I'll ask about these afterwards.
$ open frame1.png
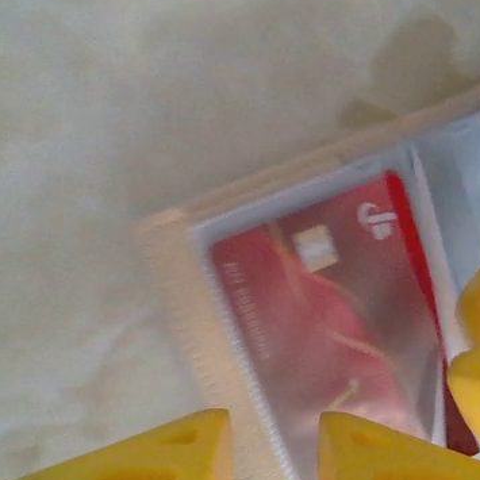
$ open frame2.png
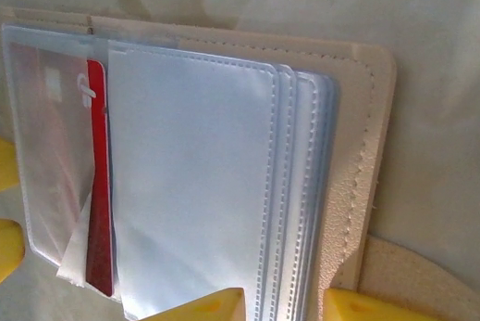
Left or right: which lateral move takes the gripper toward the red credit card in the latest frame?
Left.
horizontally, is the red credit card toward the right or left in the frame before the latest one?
Right.
